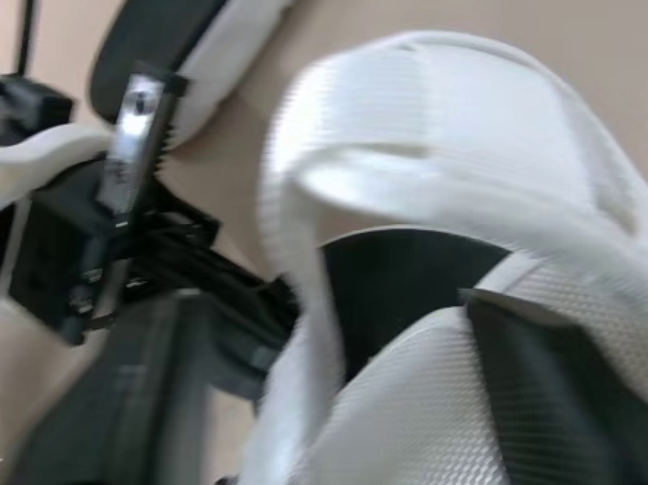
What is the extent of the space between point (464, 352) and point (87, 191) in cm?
11.6

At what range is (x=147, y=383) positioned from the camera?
0.067 meters

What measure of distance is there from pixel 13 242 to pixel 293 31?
14.3 cm

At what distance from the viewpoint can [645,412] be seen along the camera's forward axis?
69mm

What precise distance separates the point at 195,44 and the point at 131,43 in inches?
1.78

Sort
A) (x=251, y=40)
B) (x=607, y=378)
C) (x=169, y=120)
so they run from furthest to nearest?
(x=251, y=40) → (x=169, y=120) → (x=607, y=378)

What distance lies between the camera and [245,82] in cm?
24.6

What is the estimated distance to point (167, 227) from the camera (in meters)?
0.174

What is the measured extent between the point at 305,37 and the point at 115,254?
5.02 inches

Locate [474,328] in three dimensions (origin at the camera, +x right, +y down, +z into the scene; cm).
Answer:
(2.2, 1.3, 8.8)

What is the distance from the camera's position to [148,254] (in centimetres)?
16.4

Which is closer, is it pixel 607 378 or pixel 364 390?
pixel 607 378

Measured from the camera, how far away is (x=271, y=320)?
0.519 ft

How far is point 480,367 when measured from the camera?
3.32 inches

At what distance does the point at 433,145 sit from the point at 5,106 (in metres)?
0.170

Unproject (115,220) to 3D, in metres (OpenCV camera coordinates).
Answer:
(-0.058, -0.006, 0.155)

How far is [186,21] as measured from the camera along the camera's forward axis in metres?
0.230

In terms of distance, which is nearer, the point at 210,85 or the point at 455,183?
the point at 455,183

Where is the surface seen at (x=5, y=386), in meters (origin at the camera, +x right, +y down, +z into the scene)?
(-0.171, 0.077, 0.291)

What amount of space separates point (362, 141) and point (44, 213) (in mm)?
113

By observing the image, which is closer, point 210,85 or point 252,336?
point 252,336

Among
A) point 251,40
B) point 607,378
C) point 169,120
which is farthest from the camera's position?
point 251,40

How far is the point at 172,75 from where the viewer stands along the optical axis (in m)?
0.152
